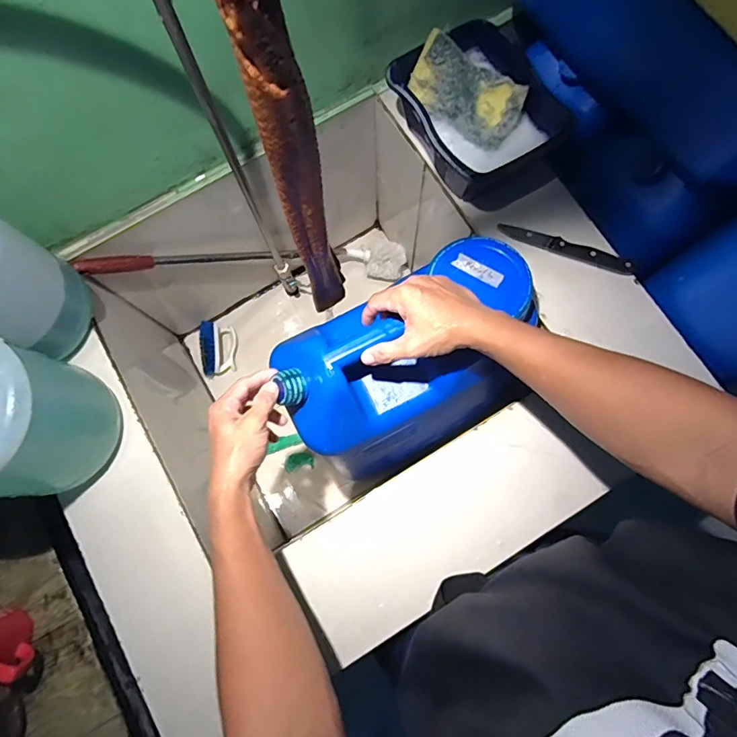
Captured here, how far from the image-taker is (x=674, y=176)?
0.559 meters

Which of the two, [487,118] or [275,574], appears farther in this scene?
[487,118]

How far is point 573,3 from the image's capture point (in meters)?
0.523

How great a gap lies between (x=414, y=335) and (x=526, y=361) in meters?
0.114

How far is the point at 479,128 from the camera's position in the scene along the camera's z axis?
1.996 ft

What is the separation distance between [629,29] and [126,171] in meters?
0.589

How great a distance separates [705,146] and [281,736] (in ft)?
2.200

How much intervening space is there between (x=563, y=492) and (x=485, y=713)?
1.054 ft

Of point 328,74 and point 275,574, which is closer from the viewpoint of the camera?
point 275,574

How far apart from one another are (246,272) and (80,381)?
1.487ft

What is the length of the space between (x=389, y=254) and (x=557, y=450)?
53.9 centimetres

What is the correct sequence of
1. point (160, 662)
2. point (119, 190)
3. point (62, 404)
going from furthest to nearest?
1. point (119, 190)
2. point (160, 662)
3. point (62, 404)

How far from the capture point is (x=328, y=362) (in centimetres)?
51.7

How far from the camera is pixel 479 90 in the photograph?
0.596 m

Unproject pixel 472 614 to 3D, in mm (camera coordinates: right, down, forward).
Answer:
(81, 191, 366)

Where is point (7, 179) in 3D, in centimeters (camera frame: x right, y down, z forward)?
(-39.5, -20.7, 51.5)

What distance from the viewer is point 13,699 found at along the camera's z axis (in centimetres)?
55.7

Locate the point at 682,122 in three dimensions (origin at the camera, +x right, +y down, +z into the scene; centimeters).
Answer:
(33.7, -26.3, 50.4)

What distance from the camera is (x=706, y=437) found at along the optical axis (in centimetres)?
32.7

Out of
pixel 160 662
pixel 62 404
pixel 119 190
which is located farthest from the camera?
pixel 119 190

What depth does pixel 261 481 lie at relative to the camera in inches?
35.91

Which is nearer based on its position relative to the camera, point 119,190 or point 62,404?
point 62,404

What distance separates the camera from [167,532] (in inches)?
21.50
